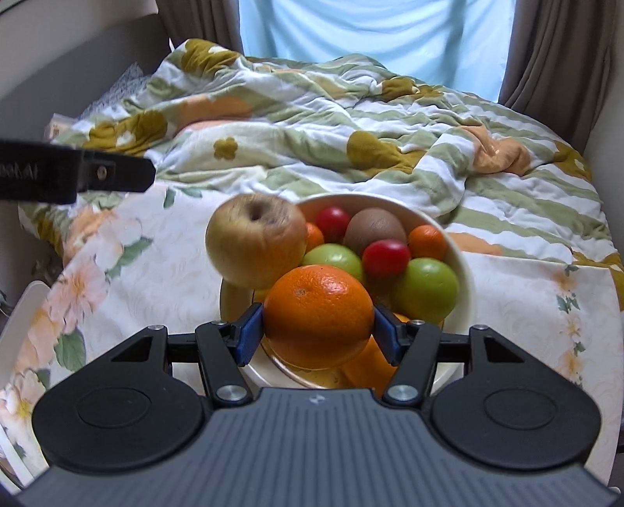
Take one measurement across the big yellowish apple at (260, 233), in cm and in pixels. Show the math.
Physical span ≈ 6.9 cm
Endpoints: (216, 270), (296, 205)
Apparent span = √((296 - 216)² + (270 - 205)²) = 103 px
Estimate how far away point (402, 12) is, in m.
0.936
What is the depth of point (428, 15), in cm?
90.1
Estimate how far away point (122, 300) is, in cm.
24.1
